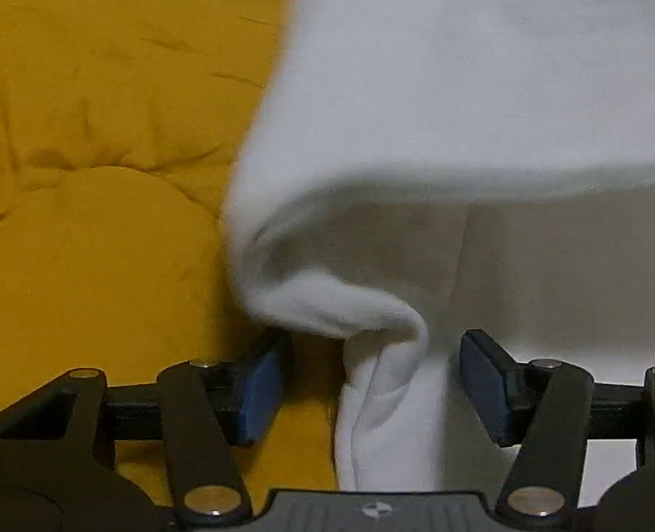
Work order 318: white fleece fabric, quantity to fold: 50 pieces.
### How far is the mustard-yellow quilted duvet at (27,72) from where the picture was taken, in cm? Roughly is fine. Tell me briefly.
About 20 centimetres from the camera.

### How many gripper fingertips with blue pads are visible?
Two

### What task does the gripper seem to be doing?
It seems to be handling or getting ready to grasp a piece of soft fabric.

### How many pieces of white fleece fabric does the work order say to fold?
The work order says to fold 50 pieces.

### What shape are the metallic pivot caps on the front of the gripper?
The metallic caps are round.

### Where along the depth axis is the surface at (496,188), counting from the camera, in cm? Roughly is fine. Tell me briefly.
12 centimetres from the camera.

